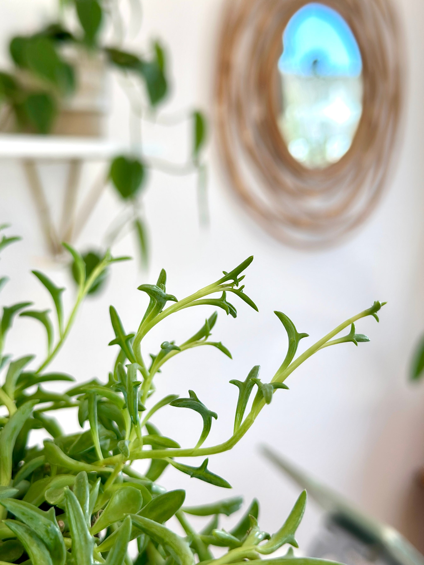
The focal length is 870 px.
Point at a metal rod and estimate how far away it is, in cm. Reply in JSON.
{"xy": [41, 206], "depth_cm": 137.8}
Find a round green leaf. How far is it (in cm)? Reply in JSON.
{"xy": [127, 175], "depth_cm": 133.5}
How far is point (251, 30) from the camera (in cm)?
163.8
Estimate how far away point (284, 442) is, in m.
1.77
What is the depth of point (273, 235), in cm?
172.5
